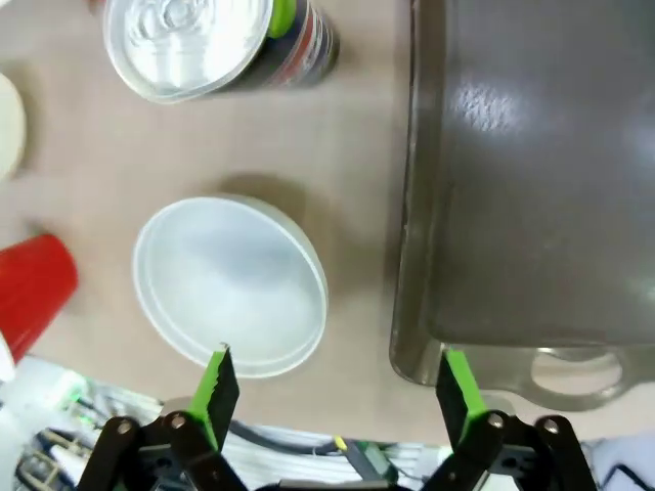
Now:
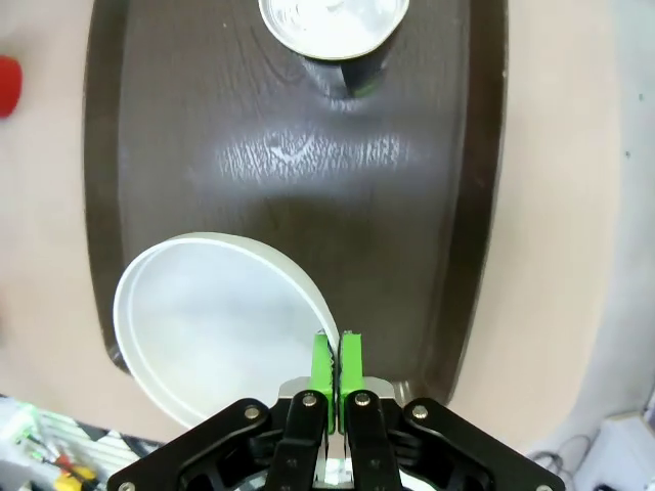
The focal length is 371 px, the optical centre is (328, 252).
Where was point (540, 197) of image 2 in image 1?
out of view
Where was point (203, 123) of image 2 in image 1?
[541, 55]
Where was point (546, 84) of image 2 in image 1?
out of view
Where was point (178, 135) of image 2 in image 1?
[505, 60]
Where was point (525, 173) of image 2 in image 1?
out of view
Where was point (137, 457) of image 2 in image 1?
hidden
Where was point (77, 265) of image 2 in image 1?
hidden
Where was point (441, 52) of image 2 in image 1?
out of view
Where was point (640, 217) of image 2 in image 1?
out of view
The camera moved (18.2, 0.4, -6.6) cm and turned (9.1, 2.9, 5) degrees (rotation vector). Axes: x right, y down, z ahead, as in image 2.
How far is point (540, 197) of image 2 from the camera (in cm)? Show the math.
In image 1: out of view, so can't triangulate
Depth ≈ 24.3 cm
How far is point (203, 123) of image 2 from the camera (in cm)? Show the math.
In image 1: (541, 55)
Lens distortion: too large to triangulate
Depth ≈ 23.8 cm
